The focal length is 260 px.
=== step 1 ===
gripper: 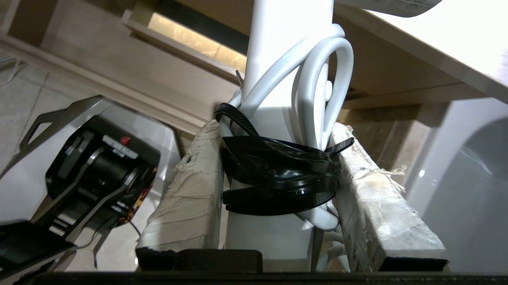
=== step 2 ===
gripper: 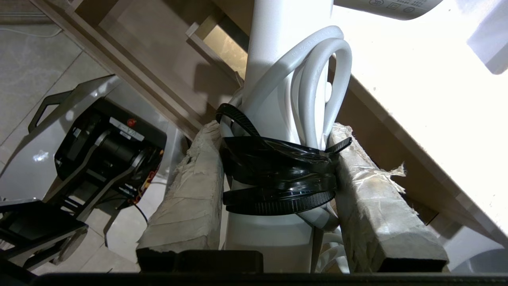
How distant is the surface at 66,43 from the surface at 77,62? 8.2 cm
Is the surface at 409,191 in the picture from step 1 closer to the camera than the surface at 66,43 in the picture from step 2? yes
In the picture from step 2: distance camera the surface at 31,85 106.3 cm
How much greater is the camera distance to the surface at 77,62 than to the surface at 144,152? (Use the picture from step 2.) 21.2 cm
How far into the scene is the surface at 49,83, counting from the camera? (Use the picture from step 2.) 106.3 cm
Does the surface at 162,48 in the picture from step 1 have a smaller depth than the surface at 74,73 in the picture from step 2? yes
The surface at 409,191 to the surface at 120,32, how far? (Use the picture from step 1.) 95.9 cm
